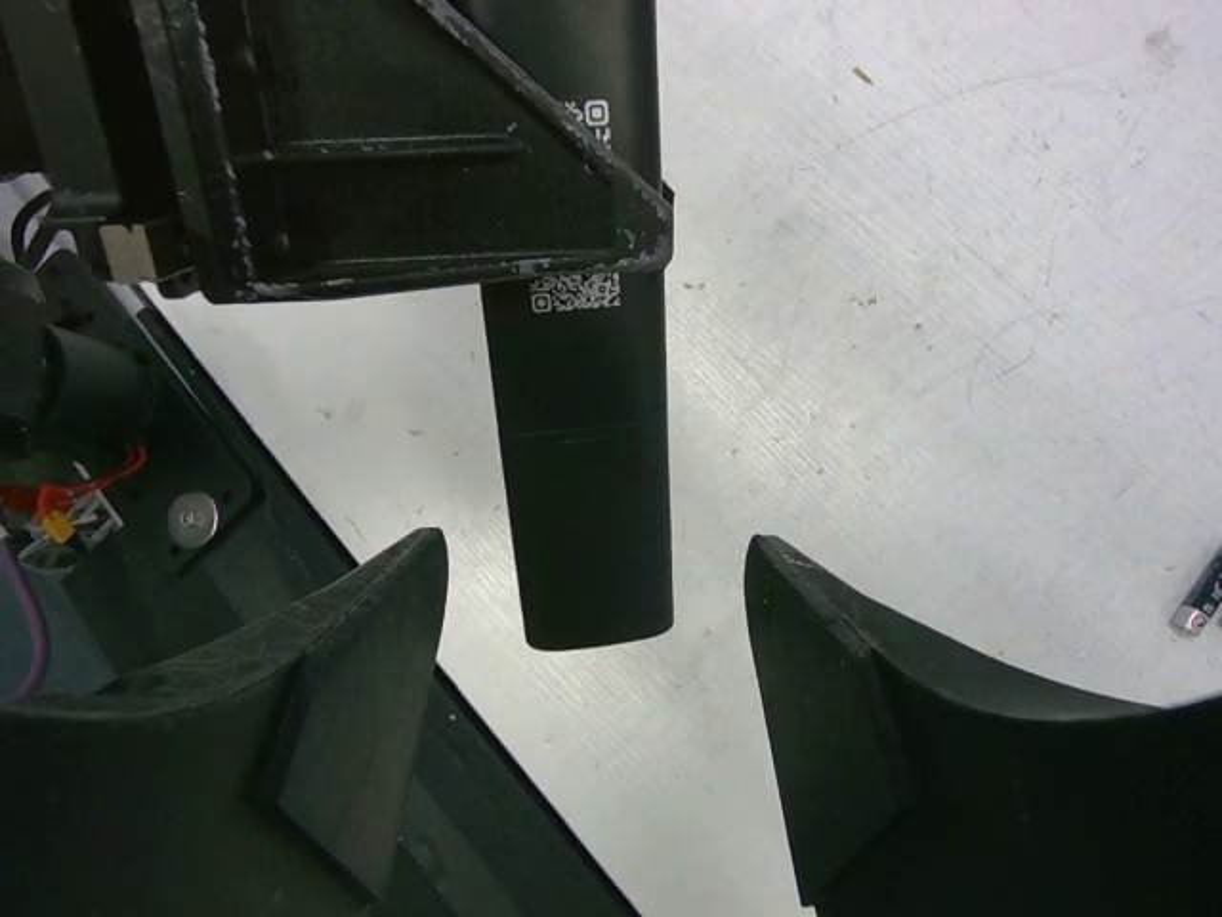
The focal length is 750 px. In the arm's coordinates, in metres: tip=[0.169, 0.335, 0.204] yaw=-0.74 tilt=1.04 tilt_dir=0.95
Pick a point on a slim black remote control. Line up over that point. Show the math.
Slim black remote control: pixel (575, 440)
Going straight down, the gripper lands at: (619, 554)
Gap right in the image ≈ -0.007 m
Gap up in the image ≈ 0.024 m
Image right, in the arm's axes = (cos(yaw), sin(yaw)) = (cos(-0.74), sin(-0.74)) = (0.738, -0.674)
Image up, in the arm's axes = (-sin(yaw), cos(yaw)) = (0.674, 0.738)
Move = gap right × image right + gap up × image up = -0.007 × (0.738, -0.674) + 0.024 × (0.674, 0.738) = (0.011, 0.022) m
New position = tip + move = (0.169, 0.335) + (0.011, 0.022) = (0.180, 0.357) m
Distance to move = √(0.011² + 0.022²) = 0.025 m
Already lined up (within 0.02 m)? 0.025 ≥ 0.02, so no
